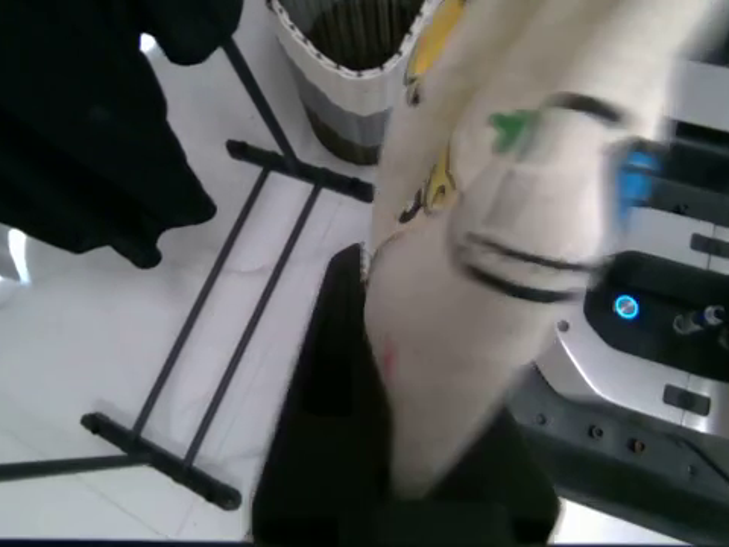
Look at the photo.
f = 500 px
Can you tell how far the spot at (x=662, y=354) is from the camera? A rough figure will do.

342 mm.

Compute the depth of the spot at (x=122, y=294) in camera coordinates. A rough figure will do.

1182 mm.

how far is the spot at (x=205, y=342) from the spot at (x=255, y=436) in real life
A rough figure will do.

246 mm.

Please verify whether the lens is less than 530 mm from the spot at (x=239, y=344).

No.

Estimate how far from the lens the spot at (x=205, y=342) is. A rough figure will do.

1118 mm.

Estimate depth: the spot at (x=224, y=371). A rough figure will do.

1088 mm.

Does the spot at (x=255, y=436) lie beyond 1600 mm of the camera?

No.

